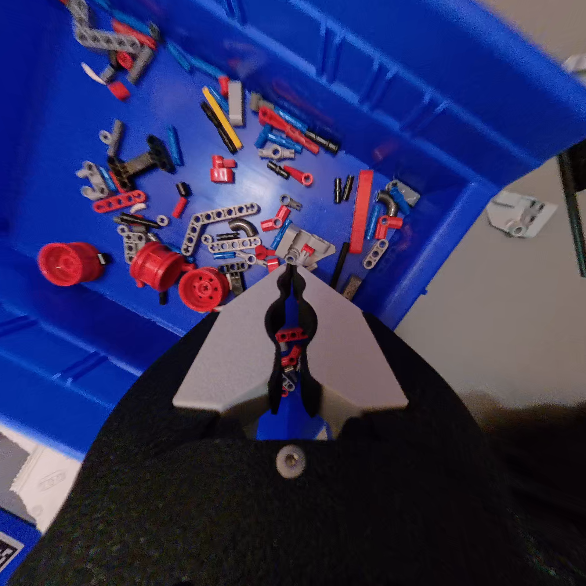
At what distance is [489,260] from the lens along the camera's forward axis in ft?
0.594

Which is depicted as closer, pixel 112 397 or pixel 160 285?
pixel 112 397

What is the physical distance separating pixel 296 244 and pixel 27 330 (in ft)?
0.567

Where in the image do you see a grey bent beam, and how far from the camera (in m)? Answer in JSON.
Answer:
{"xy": [215, 218], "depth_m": 0.174}

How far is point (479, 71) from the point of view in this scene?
78 millimetres

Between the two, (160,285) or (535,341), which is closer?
(160,285)

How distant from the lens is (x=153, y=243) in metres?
0.169

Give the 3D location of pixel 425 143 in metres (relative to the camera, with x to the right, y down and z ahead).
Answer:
(0.064, -0.073, 0.120)

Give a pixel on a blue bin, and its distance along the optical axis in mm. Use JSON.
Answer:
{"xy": [412, 95], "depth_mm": 99}

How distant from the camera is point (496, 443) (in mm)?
216

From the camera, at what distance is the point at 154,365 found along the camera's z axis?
7.5 cm

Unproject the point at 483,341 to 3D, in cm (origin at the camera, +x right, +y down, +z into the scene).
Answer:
(15.2, 3.9, 19.6)

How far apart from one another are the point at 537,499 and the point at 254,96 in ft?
1.062

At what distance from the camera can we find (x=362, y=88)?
10.9cm

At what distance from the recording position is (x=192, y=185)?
177 mm

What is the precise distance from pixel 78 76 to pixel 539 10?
28.9 centimetres

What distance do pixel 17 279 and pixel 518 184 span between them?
1.153ft

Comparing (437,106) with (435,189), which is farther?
(435,189)

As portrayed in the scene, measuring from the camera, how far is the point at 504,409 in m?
0.209
